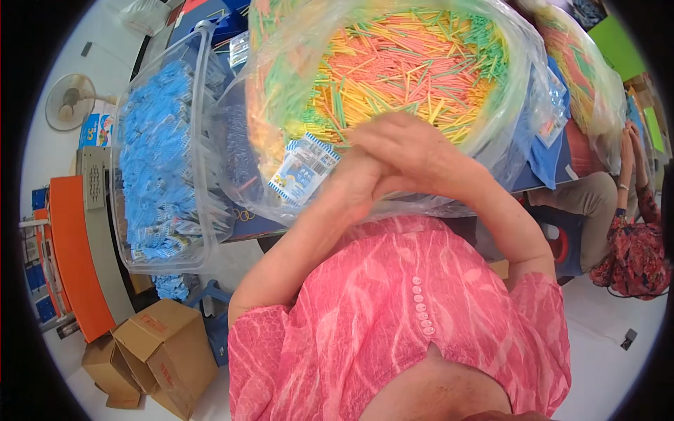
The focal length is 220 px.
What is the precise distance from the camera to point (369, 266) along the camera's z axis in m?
0.256

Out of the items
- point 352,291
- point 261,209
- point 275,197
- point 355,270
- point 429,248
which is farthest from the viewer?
point 275,197

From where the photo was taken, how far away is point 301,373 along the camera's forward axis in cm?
15.0

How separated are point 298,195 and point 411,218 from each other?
7.09 inches

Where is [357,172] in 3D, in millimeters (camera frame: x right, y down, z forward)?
(7, -45, 239)

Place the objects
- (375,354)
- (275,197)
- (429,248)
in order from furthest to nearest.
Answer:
(275,197) → (429,248) → (375,354)

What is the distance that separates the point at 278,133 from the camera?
0.314 meters

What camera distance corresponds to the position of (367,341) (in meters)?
0.177

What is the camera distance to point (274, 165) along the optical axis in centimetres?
34.2

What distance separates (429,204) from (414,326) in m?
0.202

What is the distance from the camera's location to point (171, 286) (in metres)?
0.887

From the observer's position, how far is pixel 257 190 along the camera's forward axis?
1.145 ft

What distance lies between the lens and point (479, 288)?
215 millimetres

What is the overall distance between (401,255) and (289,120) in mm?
260

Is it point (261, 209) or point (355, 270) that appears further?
point (261, 209)

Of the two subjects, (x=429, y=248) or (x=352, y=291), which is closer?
(x=352, y=291)

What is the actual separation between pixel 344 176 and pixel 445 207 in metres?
0.184

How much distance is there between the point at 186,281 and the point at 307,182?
45.10 inches

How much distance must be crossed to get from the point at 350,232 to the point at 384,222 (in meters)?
0.053

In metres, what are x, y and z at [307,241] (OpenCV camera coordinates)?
(-0.052, 0.034, 0.254)

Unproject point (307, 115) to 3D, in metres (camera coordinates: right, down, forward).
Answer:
(-0.068, -0.156, 0.316)

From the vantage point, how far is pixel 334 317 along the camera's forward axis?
195 millimetres
